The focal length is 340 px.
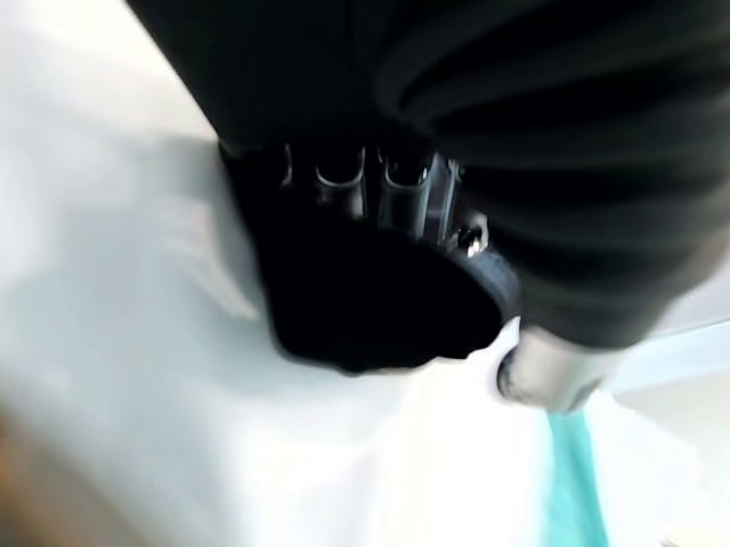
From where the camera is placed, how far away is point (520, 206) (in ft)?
0.21

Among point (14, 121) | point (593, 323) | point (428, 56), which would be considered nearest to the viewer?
point (428, 56)

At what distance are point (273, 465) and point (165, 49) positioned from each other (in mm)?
145

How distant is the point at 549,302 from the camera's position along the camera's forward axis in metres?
0.09

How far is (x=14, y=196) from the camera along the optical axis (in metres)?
0.11

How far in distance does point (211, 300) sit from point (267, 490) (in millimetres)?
82

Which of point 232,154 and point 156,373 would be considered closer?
point 232,154

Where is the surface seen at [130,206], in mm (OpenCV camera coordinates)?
(-91, -29, 128)

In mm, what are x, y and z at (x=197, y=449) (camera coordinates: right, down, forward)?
(-66, 61, 128)

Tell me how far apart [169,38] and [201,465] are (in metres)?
0.13

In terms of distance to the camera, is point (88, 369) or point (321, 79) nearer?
point (321, 79)

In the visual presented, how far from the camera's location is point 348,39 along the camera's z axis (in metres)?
0.06

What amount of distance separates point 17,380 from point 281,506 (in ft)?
0.34

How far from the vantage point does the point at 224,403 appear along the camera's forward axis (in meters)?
0.14

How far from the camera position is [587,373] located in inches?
3.96

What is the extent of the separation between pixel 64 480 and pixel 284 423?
0.240 feet

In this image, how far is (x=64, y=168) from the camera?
0.390 feet

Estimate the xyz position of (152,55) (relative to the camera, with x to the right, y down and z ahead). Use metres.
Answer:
(-0.087, -0.090, 0.134)

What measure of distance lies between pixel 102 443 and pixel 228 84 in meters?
0.12

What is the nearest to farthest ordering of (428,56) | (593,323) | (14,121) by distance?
(428,56), (593,323), (14,121)

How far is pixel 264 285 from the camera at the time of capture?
0.14 meters

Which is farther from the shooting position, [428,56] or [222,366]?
[222,366]

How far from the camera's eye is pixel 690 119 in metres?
0.05
